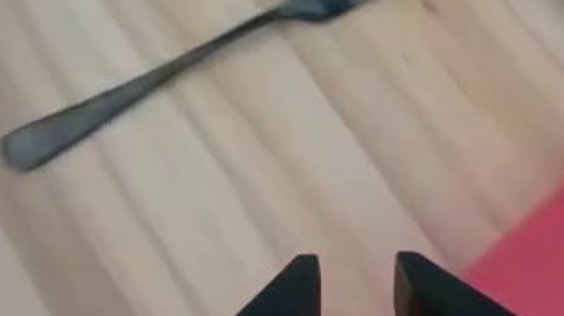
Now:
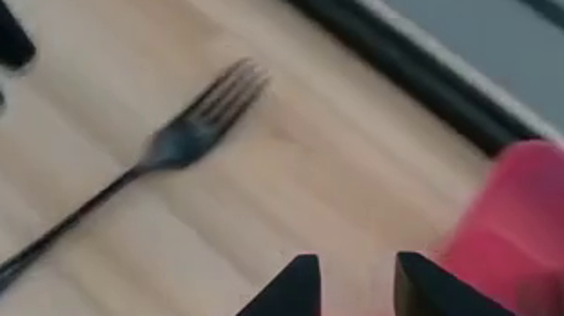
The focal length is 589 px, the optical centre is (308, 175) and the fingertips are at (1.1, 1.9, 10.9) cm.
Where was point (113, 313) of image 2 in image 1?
[225, 156]
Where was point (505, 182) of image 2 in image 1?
out of view
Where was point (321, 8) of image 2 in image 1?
out of view
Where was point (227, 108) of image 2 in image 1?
out of view
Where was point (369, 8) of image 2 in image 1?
out of view
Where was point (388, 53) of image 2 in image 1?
out of view
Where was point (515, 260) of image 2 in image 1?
out of view
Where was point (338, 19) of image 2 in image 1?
out of view
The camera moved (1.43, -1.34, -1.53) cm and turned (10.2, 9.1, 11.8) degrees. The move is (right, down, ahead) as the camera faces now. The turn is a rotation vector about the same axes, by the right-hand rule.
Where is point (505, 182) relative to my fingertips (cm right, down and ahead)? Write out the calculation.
Match in image 1: out of view, so can't triangulate
Depth by eye: about 26.3 cm
Right of the camera = (x - centre x) * depth / focal length = (505 - 308) * 26.3 / 589 = 8.8 cm
Down from the camera = (y - centre y) * depth / focal length = (182 - 175) * 26.3 / 589 = 0.3 cm
From the fingertips = (right, down, depth) - fingertips = (8.8, 0.3, 26.3) - (1.1, 1.9, 10.9) = (7.7, -1.6, 15.4) cm
Between the fingers? no
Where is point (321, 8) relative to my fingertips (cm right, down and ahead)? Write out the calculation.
Match in image 1: out of view, so can't triangulate
Depth by eye: about 32.4 cm
Right of the camera = (x - centre x) * depth / focal length = (321 - 308) * 32.4 / 589 = 0.7 cm
Down from the camera = (y - centre y) * depth / focal length = (8 - 175) * 32.4 / 589 = -9.2 cm
From the fingertips = (right, down, depth) - fingertips = (0.7, -9.2, 32.4) - (1.1, 1.9, 10.9) = (-0.4, -11.1, 21.5) cm
Between the fingers? no
